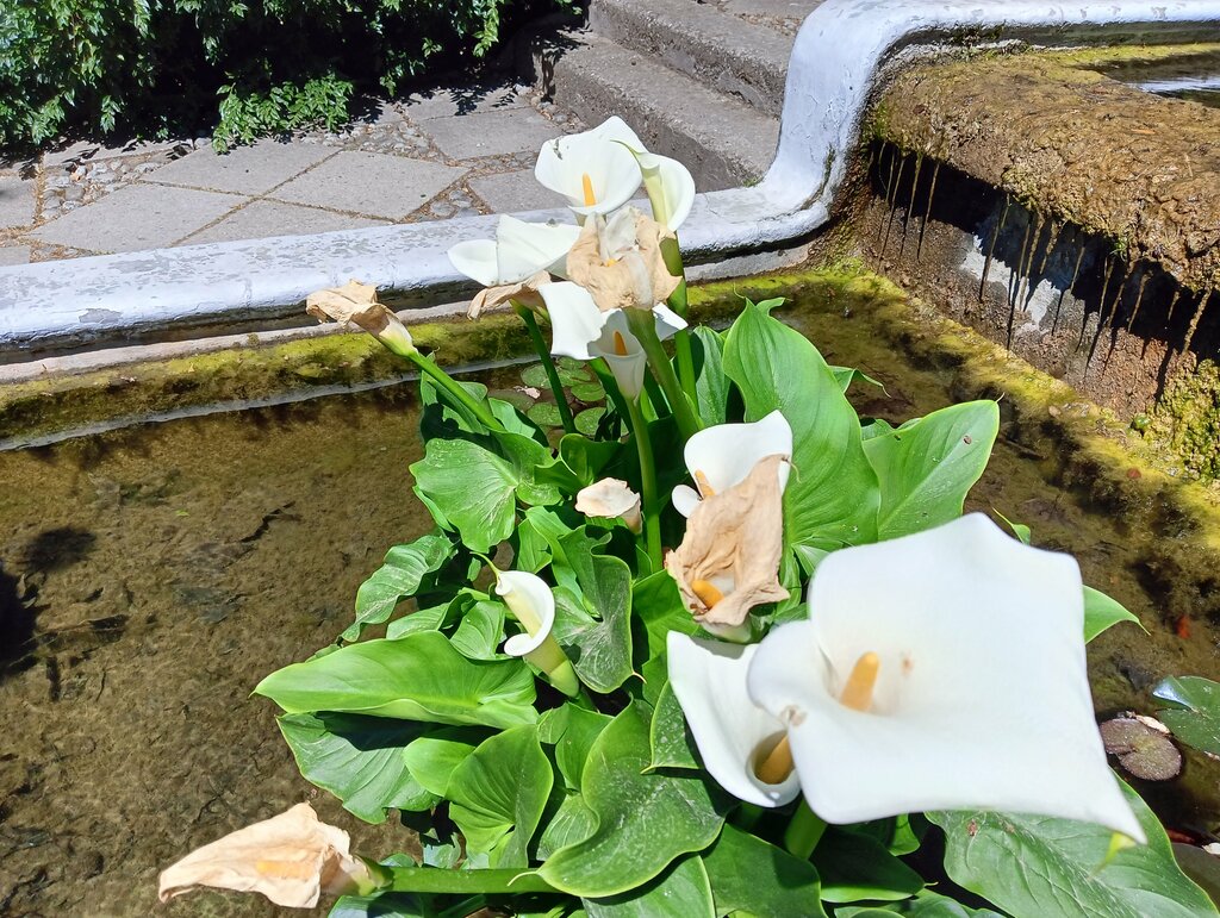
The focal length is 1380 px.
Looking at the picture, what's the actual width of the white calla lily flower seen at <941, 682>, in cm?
13.8 centimeters.
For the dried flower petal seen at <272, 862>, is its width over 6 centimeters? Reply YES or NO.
NO.
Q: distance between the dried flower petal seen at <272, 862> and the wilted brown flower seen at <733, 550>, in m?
0.288 meters.
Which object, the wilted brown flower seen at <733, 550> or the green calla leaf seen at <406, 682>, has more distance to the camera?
The green calla leaf.
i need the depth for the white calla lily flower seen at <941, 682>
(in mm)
636 millimeters.
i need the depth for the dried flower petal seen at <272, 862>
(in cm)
70.5 centimeters.
